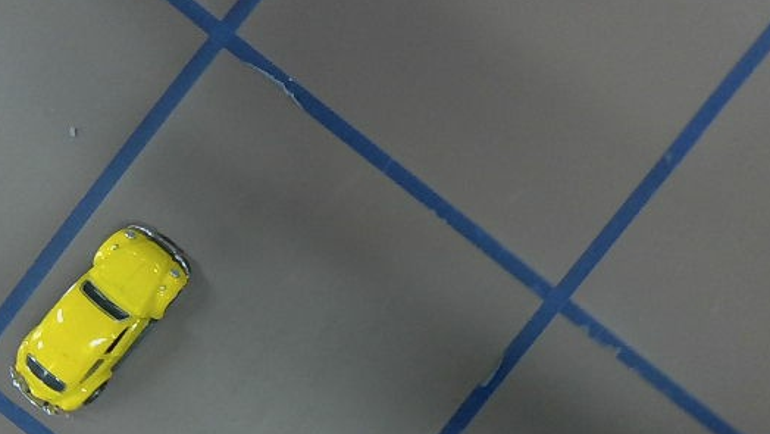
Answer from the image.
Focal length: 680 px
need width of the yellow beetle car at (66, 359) Approx. 1.7 inches
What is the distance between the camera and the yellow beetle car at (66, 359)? Approx. 13.7 inches
